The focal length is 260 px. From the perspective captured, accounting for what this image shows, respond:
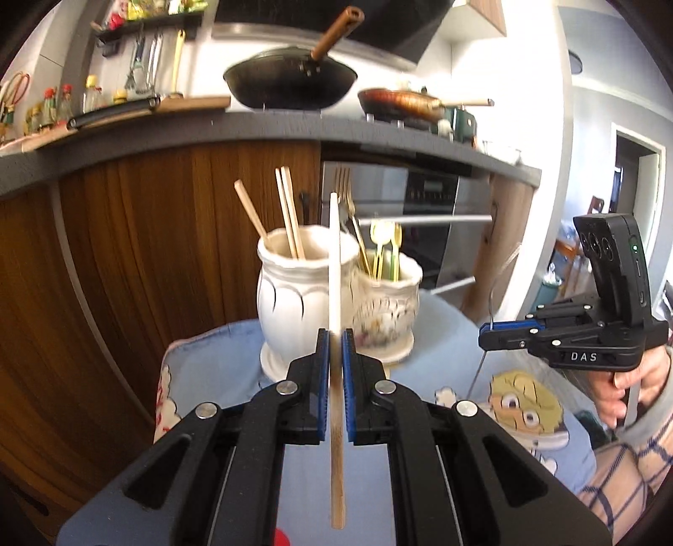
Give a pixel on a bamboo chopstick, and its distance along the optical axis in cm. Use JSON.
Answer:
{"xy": [334, 261], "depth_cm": 15.7}

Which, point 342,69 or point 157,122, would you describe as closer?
point 157,122

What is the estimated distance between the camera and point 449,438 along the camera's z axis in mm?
61

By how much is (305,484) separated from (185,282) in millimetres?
366

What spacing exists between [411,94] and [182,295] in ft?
2.683

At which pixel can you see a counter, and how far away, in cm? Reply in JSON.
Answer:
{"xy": [273, 126], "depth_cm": 32.7}

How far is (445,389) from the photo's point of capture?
0.259m

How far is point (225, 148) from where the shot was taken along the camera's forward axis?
1.093 ft

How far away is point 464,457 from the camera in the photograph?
0.166 feet

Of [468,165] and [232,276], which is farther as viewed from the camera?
[468,165]

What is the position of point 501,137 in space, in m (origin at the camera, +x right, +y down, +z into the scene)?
(0.805, -0.664, 0.917)

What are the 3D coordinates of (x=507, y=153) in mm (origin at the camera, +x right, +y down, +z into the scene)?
(707, -500, 792)

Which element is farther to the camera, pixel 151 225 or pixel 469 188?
pixel 469 188

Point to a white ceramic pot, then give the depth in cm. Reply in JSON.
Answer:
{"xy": [290, 290], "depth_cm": 19.2}

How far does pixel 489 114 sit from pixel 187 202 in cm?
134.9

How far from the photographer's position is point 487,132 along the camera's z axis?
976mm

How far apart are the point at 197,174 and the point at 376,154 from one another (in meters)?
0.404

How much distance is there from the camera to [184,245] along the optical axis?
36.8cm

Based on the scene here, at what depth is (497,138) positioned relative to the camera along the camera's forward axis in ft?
3.073

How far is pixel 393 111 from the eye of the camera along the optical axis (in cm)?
69.3
